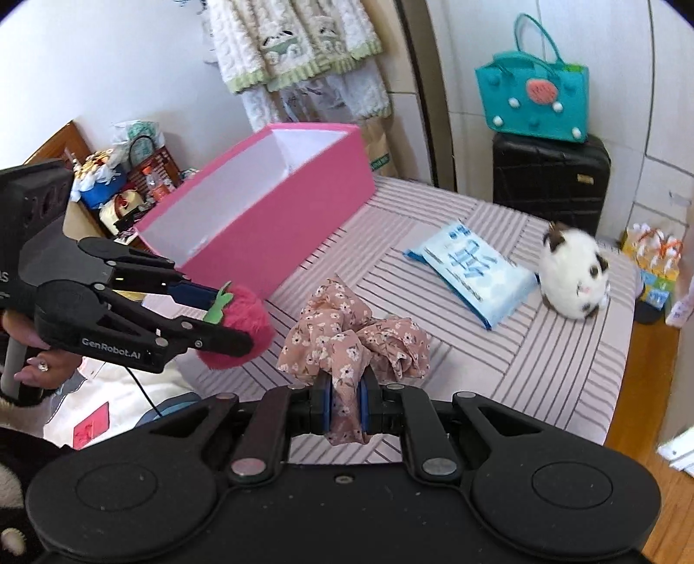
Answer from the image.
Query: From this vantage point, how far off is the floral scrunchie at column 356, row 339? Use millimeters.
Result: 140 mm.
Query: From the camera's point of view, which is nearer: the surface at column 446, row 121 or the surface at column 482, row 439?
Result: The surface at column 482, row 439.
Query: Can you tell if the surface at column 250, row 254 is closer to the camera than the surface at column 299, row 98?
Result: Yes.
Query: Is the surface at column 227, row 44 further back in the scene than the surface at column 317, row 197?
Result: Yes.
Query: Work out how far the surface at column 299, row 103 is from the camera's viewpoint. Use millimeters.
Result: 1361 mm.
